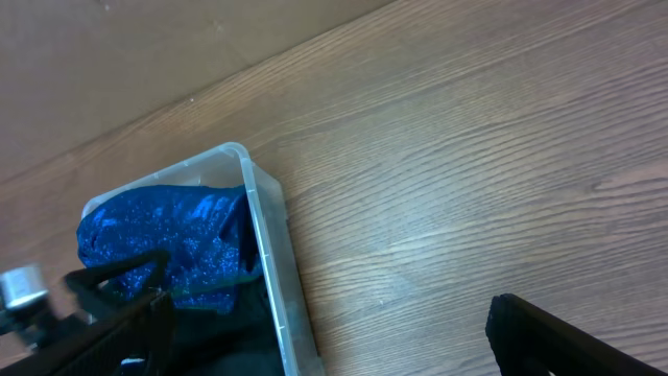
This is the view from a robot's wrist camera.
What's the camera's distance to the point at (612,255)? Roughly is fine.
401 mm
I'd like the distance from the camera to the container at (264,213). Roughly is fine.
425 mm
With the point at (434,99) as zero, what's the depth of the point at (183,113)? Roughly is fine.
142 mm
camera distance: the point at (517,177) less than the pale wall at (157,52)?
Yes
For the point at (143,225) and the point at (234,67), which is farther from the camera?
The point at (234,67)
Where along the depth axis is the point at (460,214), counting from the camera? Roughly is fine.
461 mm
